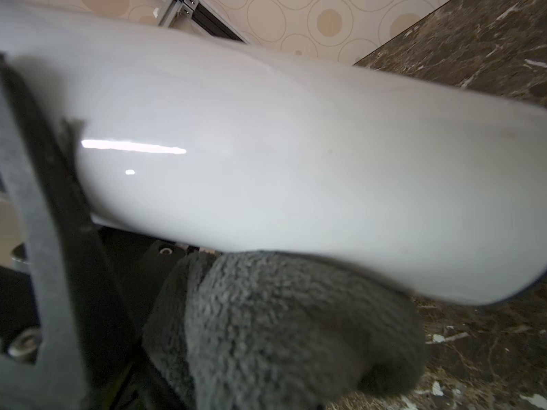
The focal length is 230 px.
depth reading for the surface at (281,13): 54.3 centimetres
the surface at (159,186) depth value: 5.6 centimetres
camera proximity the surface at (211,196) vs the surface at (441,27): The surface at (211,196)
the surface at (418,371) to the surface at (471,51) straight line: 42.1 centimetres
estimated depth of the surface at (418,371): 6.5 centimetres
